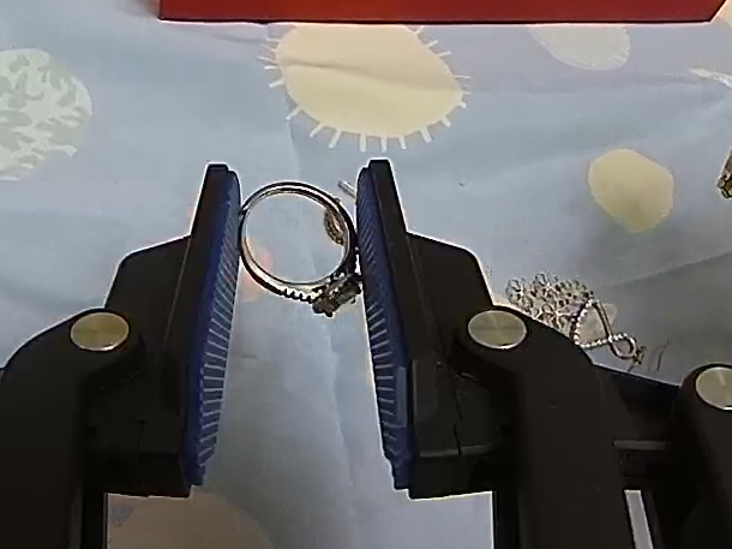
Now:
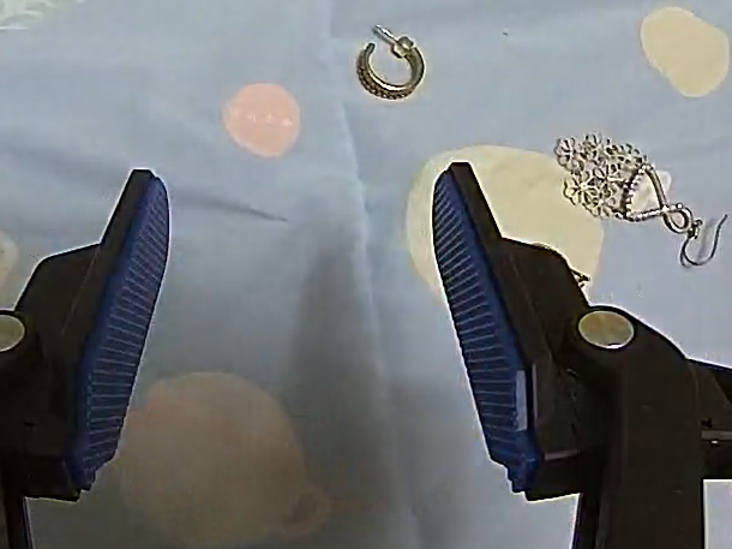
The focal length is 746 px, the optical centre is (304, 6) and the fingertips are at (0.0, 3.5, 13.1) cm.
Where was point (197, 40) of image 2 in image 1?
[175, 194]
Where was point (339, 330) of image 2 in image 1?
[307, 453]
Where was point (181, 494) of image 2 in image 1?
out of view
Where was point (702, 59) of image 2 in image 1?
[648, 197]
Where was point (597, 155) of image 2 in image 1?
[546, 293]
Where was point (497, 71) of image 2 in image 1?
[453, 219]
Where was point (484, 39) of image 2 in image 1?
[441, 190]
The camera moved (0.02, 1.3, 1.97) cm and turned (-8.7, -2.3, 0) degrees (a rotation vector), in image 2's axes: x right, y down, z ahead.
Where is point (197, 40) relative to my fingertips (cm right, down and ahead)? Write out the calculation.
Match in image 1: (175, 194)
Lens distortion: too large to triangulate
Estimated depth ≈ 19.7 cm
Right of the camera = (x − centre x) × depth / focal length = (197 − 304) × 19.7 / 746 = -2.8 cm
Down from the camera = (y − centre y) × depth / focal length = (40 − 6) × 19.7 / 746 = 0.9 cm
Offset = (right, down, depth) − fingertips = (-2.8, 0.9, 19.7) − (0.0, 3.5, 13.1) = (-2.8, -2.6, 6.6) cm
Would closing now pinch that exact spot? no
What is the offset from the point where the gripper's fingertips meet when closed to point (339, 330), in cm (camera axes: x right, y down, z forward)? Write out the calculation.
Match in image 1: (307, 453)
Lens distortion: too large to triangulate
Estimated depth ≈ 15.8 cm
Right of the camera ≈ 0.8 cm
Down from the camera ≈ 7.4 cm
Offset = (right, down, depth) − fingertips = (0.8, 7.4, 15.8) − (0.0, 3.5, 13.1) = (0.8, 3.9, 2.7) cm
Would closing now pinch that exact spot? no
